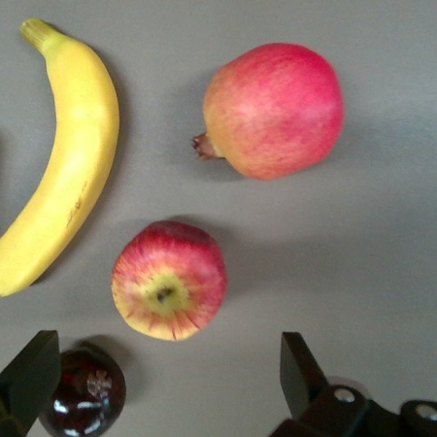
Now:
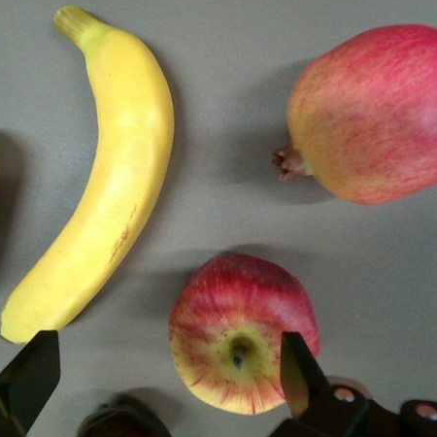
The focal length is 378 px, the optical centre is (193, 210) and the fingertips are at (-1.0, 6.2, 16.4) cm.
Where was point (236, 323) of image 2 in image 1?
[159, 269]
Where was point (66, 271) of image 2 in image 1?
[32, 234]
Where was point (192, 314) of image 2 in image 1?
[127, 263]
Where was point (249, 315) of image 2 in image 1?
[168, 262]
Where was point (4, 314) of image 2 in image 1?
out of view
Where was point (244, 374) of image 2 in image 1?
[166, 307]
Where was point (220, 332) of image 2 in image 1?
[148, 276]
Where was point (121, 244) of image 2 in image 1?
[76, 212]
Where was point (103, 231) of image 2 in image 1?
[60, 202]
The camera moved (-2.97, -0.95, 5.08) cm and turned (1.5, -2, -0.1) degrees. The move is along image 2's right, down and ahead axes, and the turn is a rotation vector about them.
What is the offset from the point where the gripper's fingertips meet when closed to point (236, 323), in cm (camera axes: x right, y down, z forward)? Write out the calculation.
Same point in image 1: (159, 269)
Lens distortion: small
Without the rotation = (159, 269) rotated by (-1.5, 2, 0.1) degrees = (172, 279)
Parallax in x = 172 − 236 = -64 px
Pixels from centre = 172 − 193 = -21 px
Depth = (focal length × move right − pixels from centre × move ahead) ÷ parallax = (378 × (-2.97) − (-21) × 5.08) ÷ (-64) = (-1122.66 − (-106.68)) ÷ (-64) = -1015.98 ÷ (-64) = 15.9 cm
Right of the camera = (x − centre x) × depth ÷ focal length = (236 − 193) × 15.9 ÷ 378 = 1.8 cm
Down from the camera = (y − centre y) × depth ÷ focal length = (323 − 210) × 15.9 ÷ 378 = 4.8 cm
Offset = (right, down, depth) − fingertips = (1.8, 4.8, 15.9) − (-1.0, 6.2, 16.4) = (2.8, -1.4, -0.5) cm
Between the fingers? maybe
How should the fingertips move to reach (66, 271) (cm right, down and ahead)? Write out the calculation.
Same point in image 1: (32, 234)
Lens distortion: small
Without the rotation = (32, 234) rotated by (-1.5, 2, 0.1) degrees = (47, 243)
Parallax in y = 243 − 271 = -28 px
Pixels from centre = 243 − 210 = 33 px
Depth = (focal length × move down − pixels from centre × move ahead) ÷ parallax = (378 × (-0.95) − 33 × 5.08) ÷ (-28) = (-359.1 − 167.64) ÷ (-28) = -526.74 ÷ (-28) = 18.8 cm
Right of the camera = (x − centre x) × depth ÷ focal length = (66 − 193) × 18.8 ÷ 378 = -6.3 cm
Down from the camera = (y − centre y) × depth ÷ focal length = (271 − 210) × 18.8 ÷ 378 = 3.0 cm
Offset = (right, down, depth) − fingertips = (-6.3, 3.0, 18.8) − (-1.0, 6.2, 16.4) = (-5.3, -3.2, 2.4) cm
Between the fingers? no
